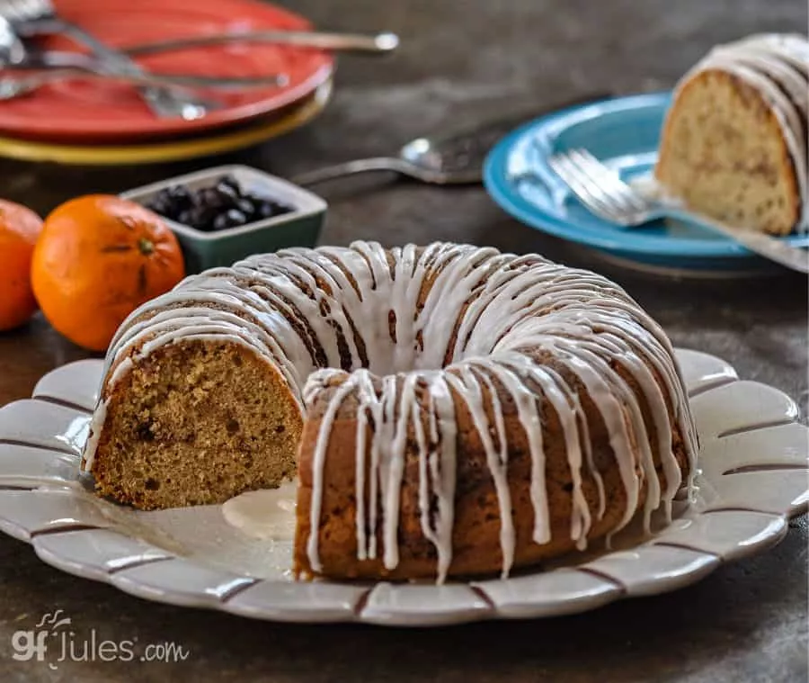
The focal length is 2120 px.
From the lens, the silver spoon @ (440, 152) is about 130.7cm away.
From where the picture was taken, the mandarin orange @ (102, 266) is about 99.8cm away.
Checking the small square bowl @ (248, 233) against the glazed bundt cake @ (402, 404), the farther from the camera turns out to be the small square bowl.
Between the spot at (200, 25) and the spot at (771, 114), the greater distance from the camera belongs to the spot at (200, 25).
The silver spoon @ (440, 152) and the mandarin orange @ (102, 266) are 36.0cm apart.
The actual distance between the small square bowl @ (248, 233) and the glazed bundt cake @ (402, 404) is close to 28.8cm.
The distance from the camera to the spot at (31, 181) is 127.8cm.
